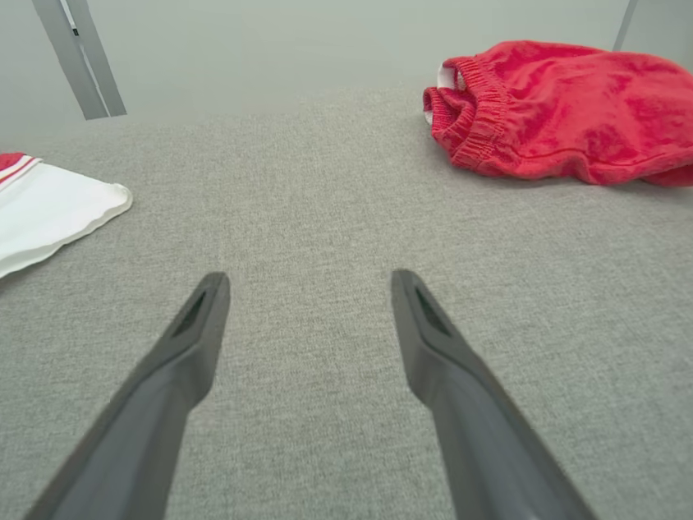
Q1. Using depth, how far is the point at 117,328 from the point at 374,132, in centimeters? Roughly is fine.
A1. About 23 centimeters, straight-line.

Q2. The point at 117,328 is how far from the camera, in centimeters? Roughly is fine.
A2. It's 18 centimeters away.

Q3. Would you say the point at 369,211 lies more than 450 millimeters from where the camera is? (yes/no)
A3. no

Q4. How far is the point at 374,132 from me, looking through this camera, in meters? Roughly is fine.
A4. Roughly 0.33 meters from the viewpoint.

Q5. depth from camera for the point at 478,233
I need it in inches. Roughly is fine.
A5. About 9 inches.

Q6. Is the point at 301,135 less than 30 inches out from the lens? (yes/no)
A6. yes

